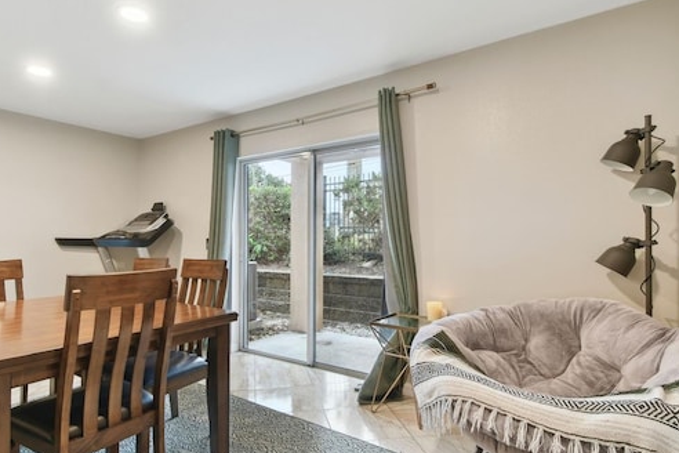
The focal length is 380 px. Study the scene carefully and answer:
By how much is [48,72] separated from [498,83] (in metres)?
3.37

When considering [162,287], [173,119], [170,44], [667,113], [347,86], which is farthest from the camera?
[173,119]

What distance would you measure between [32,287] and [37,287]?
0.05 meters

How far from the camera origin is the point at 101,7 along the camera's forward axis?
6.80 ft

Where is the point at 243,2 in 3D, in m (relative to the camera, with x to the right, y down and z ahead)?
(-0.54, -1.24, 2.07)

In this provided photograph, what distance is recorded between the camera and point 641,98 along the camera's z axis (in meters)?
2.17

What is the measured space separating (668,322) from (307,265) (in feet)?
8.32

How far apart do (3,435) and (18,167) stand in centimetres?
367

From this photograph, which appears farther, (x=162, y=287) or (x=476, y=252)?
(x=476, y=252)

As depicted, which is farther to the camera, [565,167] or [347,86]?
[347,86]

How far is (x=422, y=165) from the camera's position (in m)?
2.86

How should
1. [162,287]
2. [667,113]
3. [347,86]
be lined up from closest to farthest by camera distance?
1. [162,287]
2. [667,113]
3. [347,86]

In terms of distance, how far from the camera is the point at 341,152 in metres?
3.43

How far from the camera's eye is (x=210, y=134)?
4.18 m

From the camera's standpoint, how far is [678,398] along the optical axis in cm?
120

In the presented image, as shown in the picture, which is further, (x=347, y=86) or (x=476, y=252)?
(x=347, y=86)

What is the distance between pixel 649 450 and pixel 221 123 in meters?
4.09

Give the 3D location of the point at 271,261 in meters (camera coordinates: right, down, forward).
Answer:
(-0.72, 0.37, 3.95)

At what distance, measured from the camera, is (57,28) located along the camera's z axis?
7.42ft

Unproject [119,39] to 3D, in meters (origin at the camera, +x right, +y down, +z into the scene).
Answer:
(-1.45, -1.23, 2.42)

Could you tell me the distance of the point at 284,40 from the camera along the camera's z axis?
250 cm

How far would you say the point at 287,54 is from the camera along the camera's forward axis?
269 centimetres

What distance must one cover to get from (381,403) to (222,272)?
1442 millimetres
